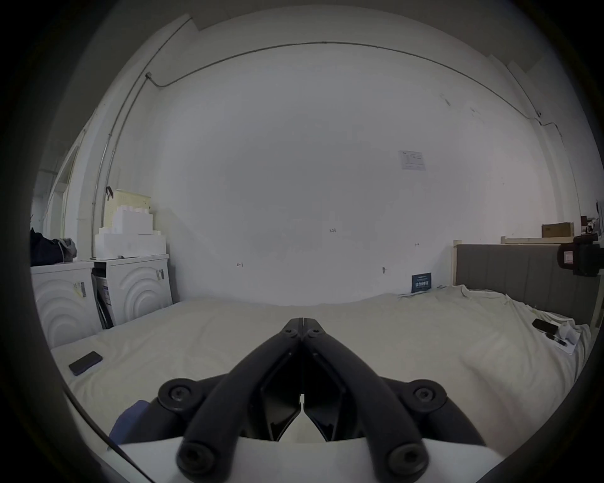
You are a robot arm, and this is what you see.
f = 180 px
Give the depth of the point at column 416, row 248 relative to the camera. 43.8 in
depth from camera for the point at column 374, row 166 44.9 in
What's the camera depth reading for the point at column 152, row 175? 51.0 in
